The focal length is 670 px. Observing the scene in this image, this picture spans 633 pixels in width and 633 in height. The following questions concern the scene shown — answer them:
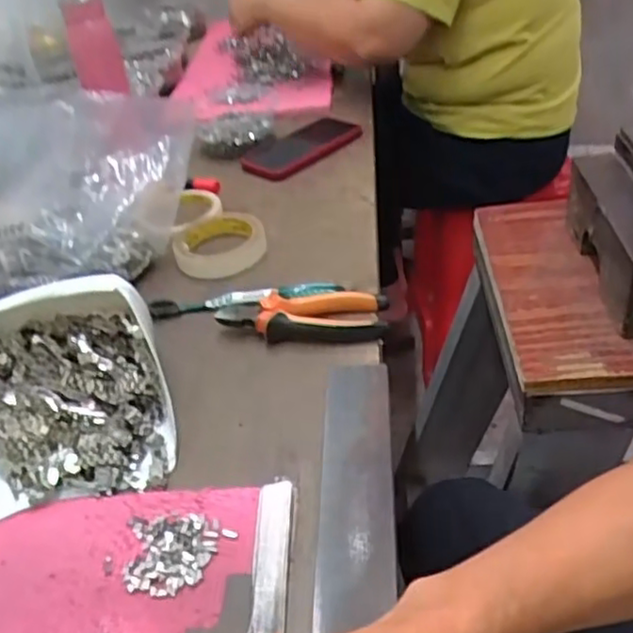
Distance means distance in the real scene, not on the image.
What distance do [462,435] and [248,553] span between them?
699 millimetres

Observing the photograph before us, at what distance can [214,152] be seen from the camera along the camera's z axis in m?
0.927

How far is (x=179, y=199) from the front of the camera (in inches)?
32.04

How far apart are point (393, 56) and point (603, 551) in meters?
1.014

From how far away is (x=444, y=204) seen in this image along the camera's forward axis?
1321mm

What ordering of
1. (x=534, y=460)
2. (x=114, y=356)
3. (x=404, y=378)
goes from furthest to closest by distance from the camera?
(x=404, y=378) > (x=534, y=460) > (x=114, y=356)

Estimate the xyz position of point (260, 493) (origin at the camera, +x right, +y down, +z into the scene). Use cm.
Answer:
(-3.8, 12.0, 45.7)

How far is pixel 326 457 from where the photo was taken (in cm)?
47.8

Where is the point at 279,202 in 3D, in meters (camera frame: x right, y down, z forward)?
(-0.043, -0.133, 0.785)

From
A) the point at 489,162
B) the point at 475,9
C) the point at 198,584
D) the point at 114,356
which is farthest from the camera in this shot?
the point at 489,162

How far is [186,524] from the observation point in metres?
0.441

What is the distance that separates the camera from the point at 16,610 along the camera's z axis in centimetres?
41.2

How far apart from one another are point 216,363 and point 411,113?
35.62 inches

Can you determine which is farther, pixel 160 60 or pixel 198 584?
pixel 160 60

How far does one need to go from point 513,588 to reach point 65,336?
392mm

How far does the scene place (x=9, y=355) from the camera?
0.550m

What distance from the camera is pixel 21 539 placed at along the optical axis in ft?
1.488

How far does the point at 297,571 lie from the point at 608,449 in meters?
0.346

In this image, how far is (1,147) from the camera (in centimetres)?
69.8

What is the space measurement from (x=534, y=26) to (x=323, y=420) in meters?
0.900

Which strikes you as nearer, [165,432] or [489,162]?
[165,432]

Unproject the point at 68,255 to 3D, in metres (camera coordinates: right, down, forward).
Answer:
(-0.240, -0.059, 0.650)
